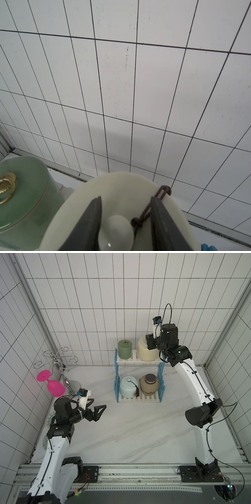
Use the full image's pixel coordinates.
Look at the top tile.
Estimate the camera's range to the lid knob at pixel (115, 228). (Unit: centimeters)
Maybe 8 cm.

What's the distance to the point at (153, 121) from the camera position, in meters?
0.32 m from the camera.

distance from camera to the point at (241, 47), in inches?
That's 8 in.

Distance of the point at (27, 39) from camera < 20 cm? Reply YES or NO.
NO

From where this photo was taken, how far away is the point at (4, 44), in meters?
Close to 0.34 m.

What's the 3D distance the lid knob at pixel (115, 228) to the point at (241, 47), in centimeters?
About 25 cm, straight-line.

